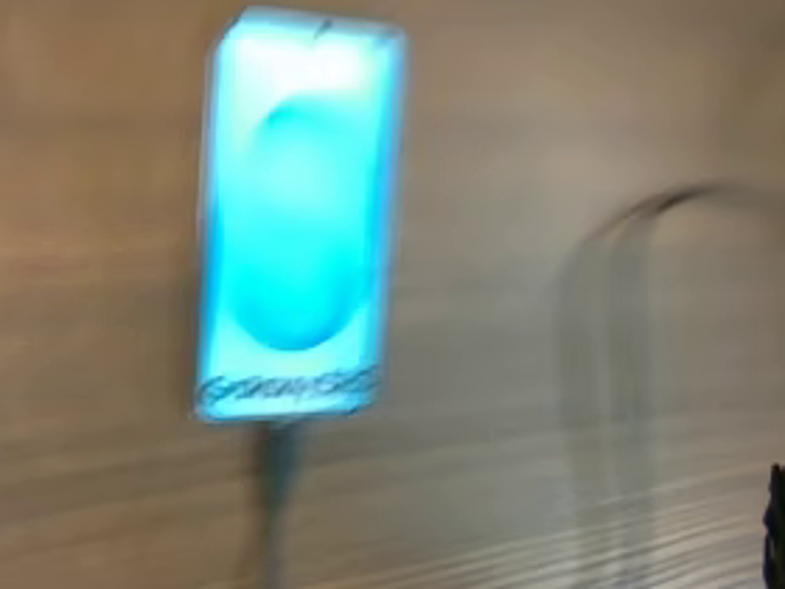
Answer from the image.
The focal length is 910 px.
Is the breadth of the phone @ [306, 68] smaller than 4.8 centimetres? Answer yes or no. no
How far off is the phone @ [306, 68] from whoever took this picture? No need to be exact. Depth: 33 centimetres.
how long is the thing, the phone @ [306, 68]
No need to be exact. About 15 centimetres, I think.
